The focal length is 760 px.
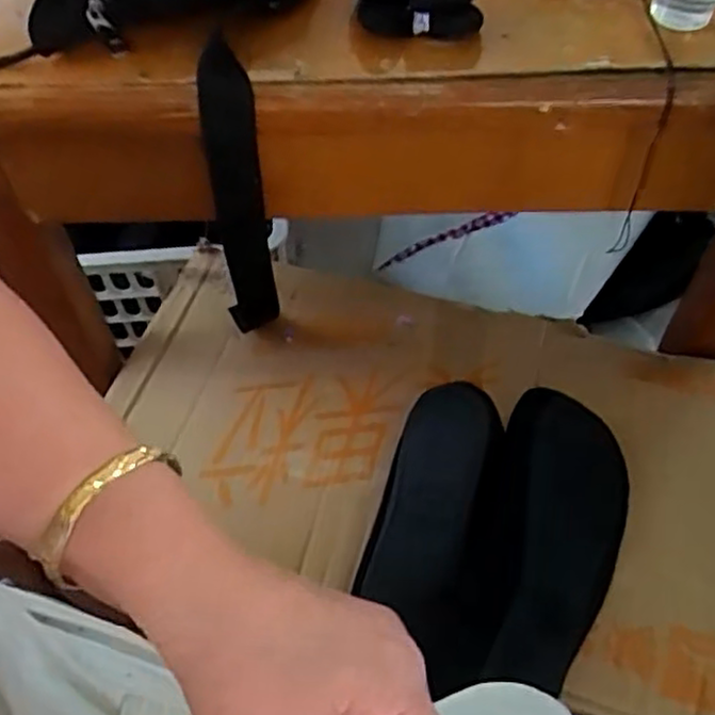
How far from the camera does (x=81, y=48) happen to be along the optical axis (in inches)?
17.05

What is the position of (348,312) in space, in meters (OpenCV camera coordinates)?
(-0.008, -0.041, 0.681)

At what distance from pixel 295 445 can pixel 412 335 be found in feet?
0.475

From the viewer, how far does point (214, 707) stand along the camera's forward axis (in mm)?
241

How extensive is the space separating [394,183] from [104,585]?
0.313 m

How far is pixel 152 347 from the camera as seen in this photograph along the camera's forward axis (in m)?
0.674

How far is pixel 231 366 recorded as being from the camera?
2.134 ft

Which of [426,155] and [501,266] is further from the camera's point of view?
[501,266]

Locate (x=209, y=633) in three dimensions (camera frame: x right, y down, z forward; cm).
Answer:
(-4.7, 8.8, 24.4)

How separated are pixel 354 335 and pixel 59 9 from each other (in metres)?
0.339

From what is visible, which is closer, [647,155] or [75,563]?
[75,563]

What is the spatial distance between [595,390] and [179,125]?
387mm

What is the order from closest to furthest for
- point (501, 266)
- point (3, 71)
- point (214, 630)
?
1. point (214, 630)
2. point (3, 71)
3. point (501, 266)

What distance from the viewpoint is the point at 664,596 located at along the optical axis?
52.9 cm

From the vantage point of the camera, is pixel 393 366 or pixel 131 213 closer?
pixel 131 213

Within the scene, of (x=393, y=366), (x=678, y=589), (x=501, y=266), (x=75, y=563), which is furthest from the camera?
(x=501, y=266)

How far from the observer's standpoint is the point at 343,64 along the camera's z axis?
1.416ft

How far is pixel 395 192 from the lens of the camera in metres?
0.496

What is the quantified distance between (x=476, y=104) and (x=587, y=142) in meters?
0.080

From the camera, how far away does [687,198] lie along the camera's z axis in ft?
1.683

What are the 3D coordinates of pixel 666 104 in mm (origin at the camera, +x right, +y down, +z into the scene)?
(178, -146, 429)

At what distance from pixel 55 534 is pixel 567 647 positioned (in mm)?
350

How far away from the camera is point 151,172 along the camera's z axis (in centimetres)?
46.9
